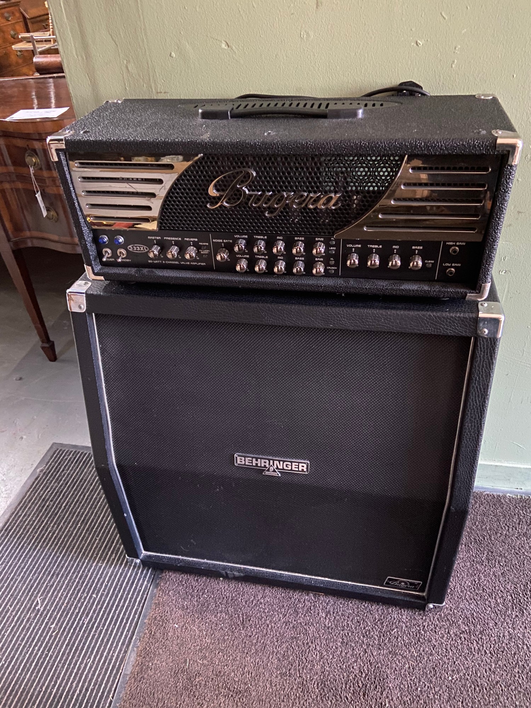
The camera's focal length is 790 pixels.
[request] what depth is the speaker grille cloth at (293, 417) at
Measure in m.
[reply] 1.48 m
[request] For this image, determine the depth of the black power cable at (378, 91). Measure in m.
[reply] 1.50 m
[request] how far between the black power cable at (378, 91) and the speaker grille cloth at (293, 417)
Measure in m.
[reply] 0.63 m
[request] Which of the surface at (327, 556) and the bugera logo badge at (266, 197) is the camera farther from?
[reply] The surface at (327, 556)
[request] Would you say the surface at (416, 464) is behind the surface at (183, 563), depth-wise, from the camera's view? True or false?
[reply] False
[request] quick q: the amplifier control panel at (291, 256) under 0.61 m from the cam? True or false?
[reply] False
[request] How far is the surface at (398, 38) from where the picture was taken? Measure in m.
[reply] 1.47 m
[request] Can you measure the amplifier control panel at (291, 256) to the bugera logo badge at (266, 197)? Measure in m.
[reply] 0.11 m
